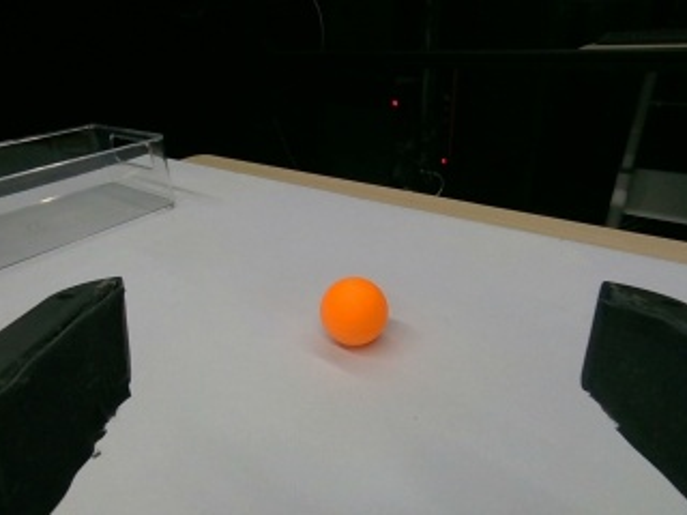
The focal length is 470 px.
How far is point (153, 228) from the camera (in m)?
0.465
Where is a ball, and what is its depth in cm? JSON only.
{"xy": [353, 312], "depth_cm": 26.1}
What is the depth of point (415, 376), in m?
0.256
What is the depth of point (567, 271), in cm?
34.9
